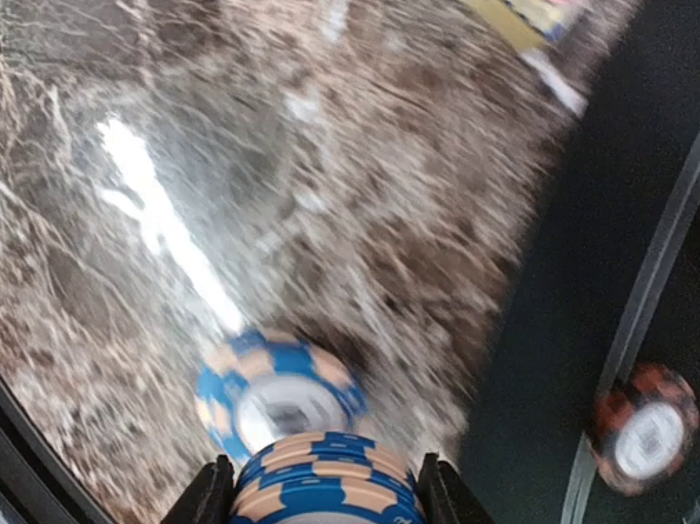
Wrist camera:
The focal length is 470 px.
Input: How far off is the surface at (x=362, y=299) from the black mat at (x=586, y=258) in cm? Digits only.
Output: 7
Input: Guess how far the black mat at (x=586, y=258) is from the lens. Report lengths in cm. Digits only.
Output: 13
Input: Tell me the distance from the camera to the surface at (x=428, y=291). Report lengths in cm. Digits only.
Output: 13
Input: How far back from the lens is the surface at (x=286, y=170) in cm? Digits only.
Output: 12
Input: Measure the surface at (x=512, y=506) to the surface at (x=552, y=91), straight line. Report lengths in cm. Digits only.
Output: 14
